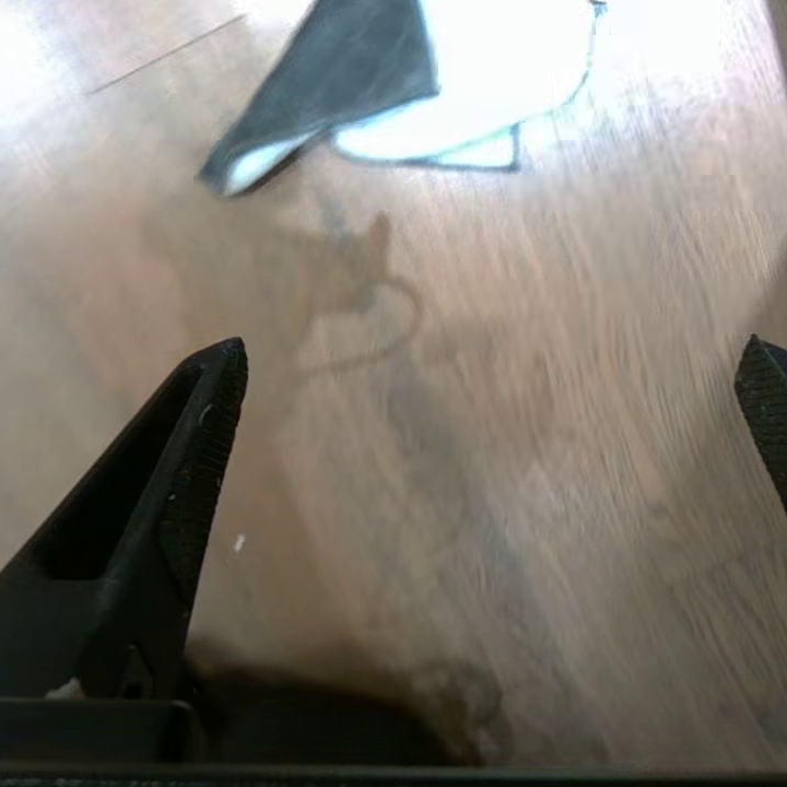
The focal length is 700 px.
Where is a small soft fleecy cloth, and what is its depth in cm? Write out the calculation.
Pixel: (504, 58)
Opposite edges: (253, 99), (587, 67)
Span in the image = √((587 - 253)² + (99 - 67)²) = 336 px
Physical span ≈ 24.7 cm
Distance = focal length · physical span / span in the image = 700 · 24.7 / 336 = 51.5 cm
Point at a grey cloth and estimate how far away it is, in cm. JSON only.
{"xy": [353, 69], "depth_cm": 50.3}
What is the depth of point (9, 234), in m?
0.540
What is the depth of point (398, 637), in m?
0.686
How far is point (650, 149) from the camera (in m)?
0.542
